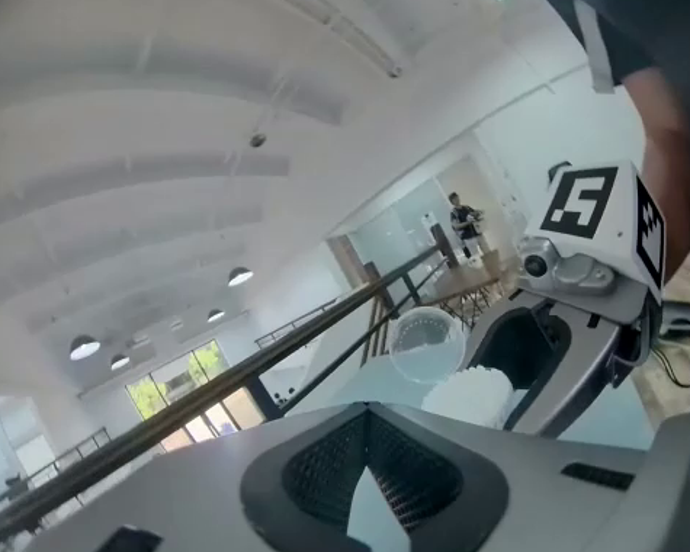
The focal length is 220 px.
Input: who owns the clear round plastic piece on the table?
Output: Can't tell who owns it from a photo.
Input: What's the depth to the spot at (400, 112)?
Output: 9.4 feet.
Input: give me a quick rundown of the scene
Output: It's a tilted wide-angle view from a gripper in a bright, high-ceilinged indoor space with railings and hanging lamps. A clear round plastic piece and a white ridged object sit on a pale surface just past the gripper. Another grey device with black-and-white markers is on the right, and someone is standing in the background.
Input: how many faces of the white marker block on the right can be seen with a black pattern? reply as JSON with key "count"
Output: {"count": 2}
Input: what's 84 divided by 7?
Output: 12
Input: What distance separates the point at (469, 392) from the camera?
Output: 0.4 feet.
